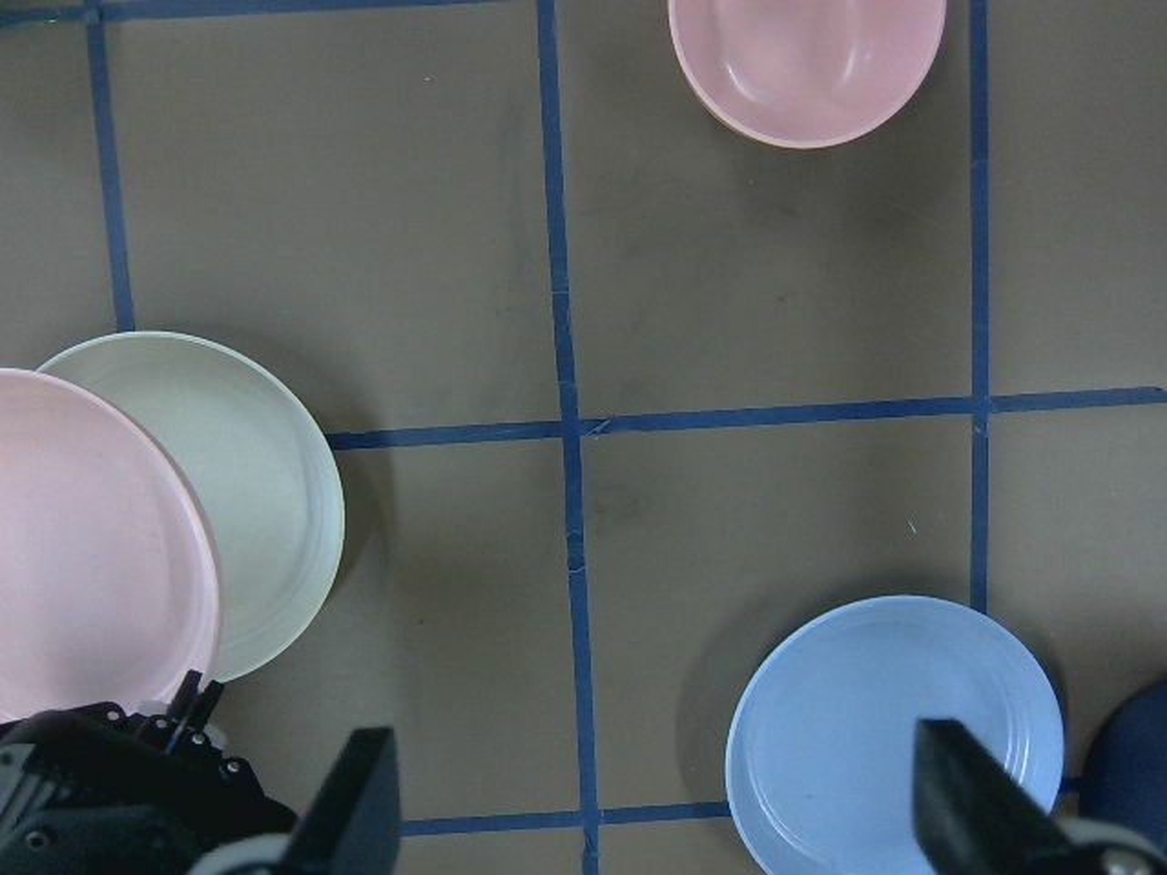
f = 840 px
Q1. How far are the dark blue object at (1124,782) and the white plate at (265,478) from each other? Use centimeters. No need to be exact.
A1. 53 centimeters

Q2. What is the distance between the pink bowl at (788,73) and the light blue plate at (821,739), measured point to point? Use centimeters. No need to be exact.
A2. 39 centimeters

